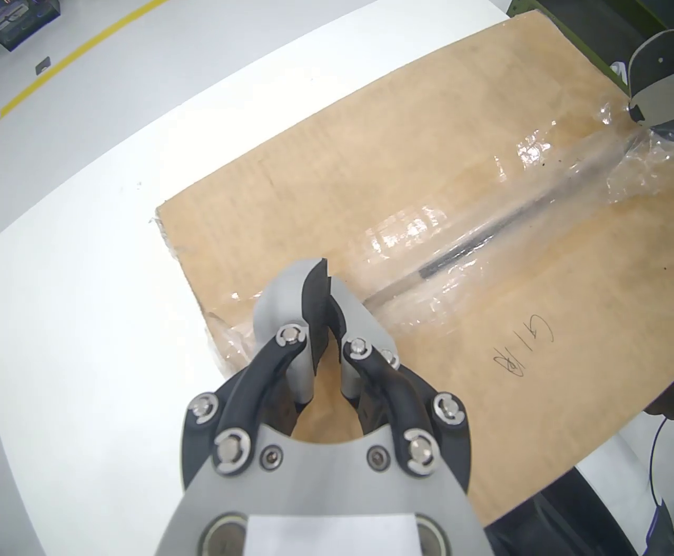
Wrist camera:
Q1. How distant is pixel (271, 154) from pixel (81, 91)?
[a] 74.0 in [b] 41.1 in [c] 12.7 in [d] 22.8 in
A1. a

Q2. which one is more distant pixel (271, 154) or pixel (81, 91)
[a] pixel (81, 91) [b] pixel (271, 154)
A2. a

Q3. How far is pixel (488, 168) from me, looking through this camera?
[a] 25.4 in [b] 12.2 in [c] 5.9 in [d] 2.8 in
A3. c

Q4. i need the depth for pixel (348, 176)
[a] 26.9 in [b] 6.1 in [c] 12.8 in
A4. b

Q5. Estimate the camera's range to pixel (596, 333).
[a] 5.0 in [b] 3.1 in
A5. a

